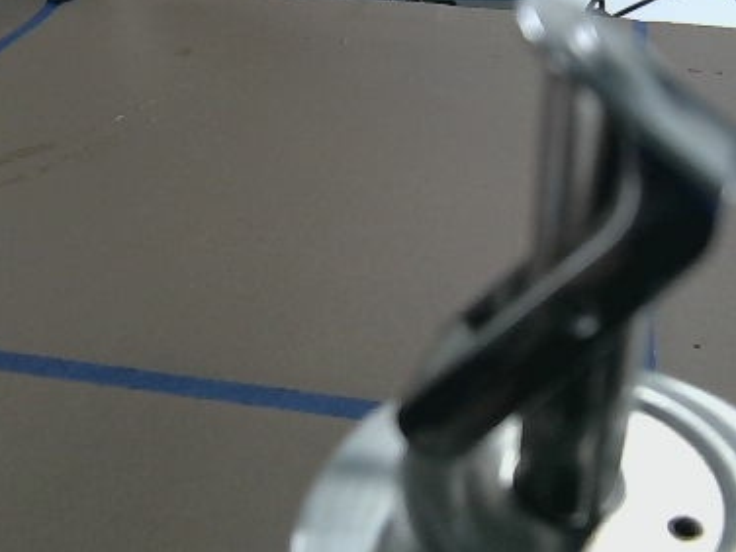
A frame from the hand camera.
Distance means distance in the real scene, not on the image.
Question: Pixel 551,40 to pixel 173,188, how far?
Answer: 0.404 metres

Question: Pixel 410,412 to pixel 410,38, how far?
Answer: 0.552 metres

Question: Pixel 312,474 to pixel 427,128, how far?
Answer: 0.249 metres

